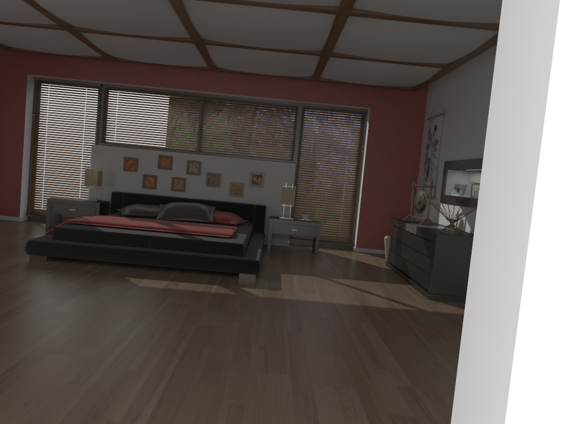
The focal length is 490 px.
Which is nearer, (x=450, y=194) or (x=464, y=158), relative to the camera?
(x=464, y=158)

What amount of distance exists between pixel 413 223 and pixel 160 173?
141 inches

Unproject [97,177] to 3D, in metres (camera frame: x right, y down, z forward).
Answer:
(-2.52, -0.47, 6.67)

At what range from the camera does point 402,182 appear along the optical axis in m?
7.15

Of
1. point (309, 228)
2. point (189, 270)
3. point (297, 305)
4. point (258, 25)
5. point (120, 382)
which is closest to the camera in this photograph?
point (120, 382)

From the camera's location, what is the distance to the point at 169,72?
6974 mm

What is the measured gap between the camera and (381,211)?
23.5ft

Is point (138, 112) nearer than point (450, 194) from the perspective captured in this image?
No

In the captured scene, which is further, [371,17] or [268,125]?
[268,125]

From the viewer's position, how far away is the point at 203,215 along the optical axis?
245 inches

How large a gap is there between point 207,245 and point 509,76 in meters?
4.10

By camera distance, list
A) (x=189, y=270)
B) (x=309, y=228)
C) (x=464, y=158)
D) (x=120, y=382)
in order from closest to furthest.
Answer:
(x=120, y=382)
(x=189, y=270)
(x=464, y=158)
(x=309, y=228)

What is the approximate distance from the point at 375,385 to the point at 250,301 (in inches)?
62.3

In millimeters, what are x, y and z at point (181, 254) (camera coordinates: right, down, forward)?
(-954, 398, 4609)

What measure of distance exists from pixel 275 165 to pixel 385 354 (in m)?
4.41

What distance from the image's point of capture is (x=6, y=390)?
205 centimetres

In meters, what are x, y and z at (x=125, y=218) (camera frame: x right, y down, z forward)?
(-1.84, 0.07, 5.73)

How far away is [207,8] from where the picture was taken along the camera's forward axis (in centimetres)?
418

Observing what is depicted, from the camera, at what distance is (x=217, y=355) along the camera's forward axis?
104 inches

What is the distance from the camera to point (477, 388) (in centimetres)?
87

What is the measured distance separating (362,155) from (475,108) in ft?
7.36

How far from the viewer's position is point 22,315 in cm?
301

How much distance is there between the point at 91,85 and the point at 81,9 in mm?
2907
